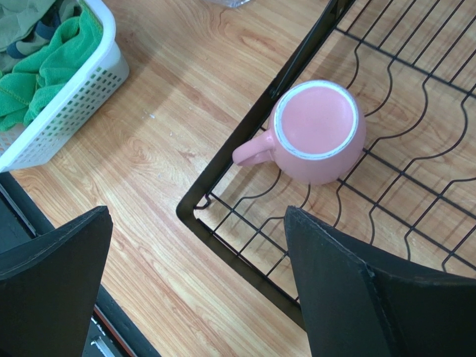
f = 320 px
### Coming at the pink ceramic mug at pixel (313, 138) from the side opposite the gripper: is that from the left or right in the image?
right

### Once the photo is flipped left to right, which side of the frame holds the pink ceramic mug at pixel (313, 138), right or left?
left

